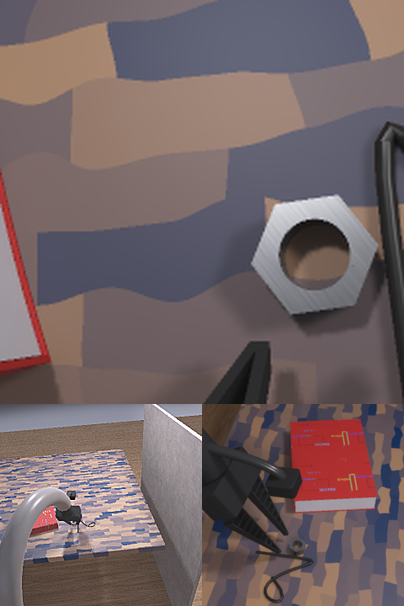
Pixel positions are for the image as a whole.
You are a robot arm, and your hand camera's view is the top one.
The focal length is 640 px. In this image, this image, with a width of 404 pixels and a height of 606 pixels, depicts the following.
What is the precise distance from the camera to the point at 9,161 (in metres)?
0.183

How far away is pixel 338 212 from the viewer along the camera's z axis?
0.476 ft

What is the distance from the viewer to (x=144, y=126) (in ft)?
0.572

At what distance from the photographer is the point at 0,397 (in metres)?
0.174

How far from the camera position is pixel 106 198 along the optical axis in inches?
6.85

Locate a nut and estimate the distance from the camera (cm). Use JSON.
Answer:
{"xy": [281, 230], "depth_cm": 14.8}

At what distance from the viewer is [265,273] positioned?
147mm
